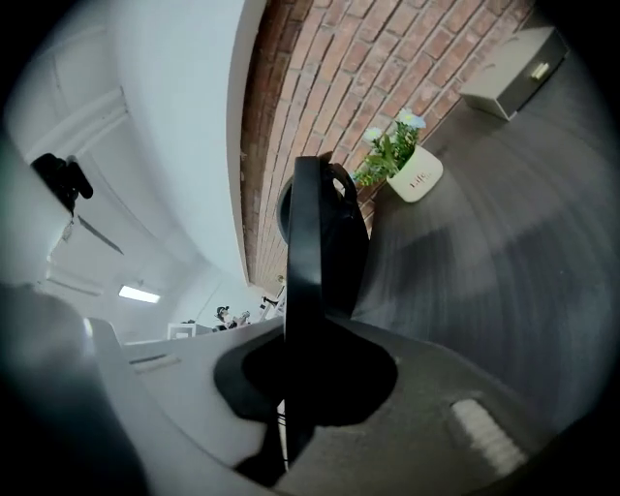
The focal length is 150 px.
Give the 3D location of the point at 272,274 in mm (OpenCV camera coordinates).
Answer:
(-544, 464, 2065)

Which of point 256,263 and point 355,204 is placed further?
point 256,263

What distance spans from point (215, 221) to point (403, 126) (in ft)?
4.679

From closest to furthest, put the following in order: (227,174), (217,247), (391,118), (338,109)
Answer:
1. (391,118)
2. (338,109)
3. (227,174)
4. (217,247)

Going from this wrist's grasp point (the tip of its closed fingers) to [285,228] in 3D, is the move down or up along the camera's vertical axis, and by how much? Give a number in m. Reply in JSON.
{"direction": "up", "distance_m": 0.083}

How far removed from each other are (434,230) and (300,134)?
22.34 inches

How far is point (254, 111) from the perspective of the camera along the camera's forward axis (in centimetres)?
48.1

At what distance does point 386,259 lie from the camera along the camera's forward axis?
0.303 m

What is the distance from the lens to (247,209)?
1070 mm

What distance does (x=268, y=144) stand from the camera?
1.940 feet

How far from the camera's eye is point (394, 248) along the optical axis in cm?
29.2

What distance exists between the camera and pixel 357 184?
58.4cm

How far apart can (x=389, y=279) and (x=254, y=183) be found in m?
0.861

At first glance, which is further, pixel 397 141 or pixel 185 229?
pixel 185 229

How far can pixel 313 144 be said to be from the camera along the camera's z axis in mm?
527

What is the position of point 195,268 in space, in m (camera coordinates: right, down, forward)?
(-2.962, 0.677, 3.194)

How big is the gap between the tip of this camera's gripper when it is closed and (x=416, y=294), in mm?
180

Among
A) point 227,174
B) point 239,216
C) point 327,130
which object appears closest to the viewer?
point 327,130

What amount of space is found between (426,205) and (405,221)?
60mm

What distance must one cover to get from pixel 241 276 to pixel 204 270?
4.595ft

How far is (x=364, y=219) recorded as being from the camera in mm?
715

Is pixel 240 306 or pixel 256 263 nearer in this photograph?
pixel 256 263

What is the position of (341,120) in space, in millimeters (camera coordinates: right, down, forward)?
(108, -424, 419)

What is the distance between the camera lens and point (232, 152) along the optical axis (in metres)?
0.575

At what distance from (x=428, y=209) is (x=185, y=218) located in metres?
2.280

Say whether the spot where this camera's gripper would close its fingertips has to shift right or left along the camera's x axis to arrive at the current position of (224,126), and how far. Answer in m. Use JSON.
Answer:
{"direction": "left", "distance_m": 0.331}

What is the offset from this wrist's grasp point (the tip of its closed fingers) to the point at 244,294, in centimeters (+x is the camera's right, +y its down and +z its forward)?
(-161.9, 124.7, 324.7)
